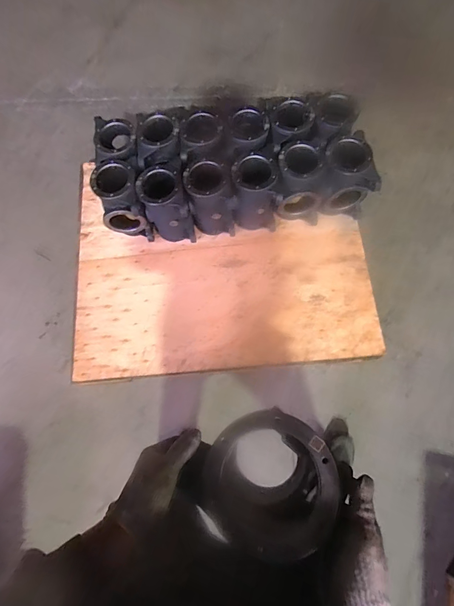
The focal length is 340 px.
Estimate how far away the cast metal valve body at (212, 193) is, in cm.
128.3
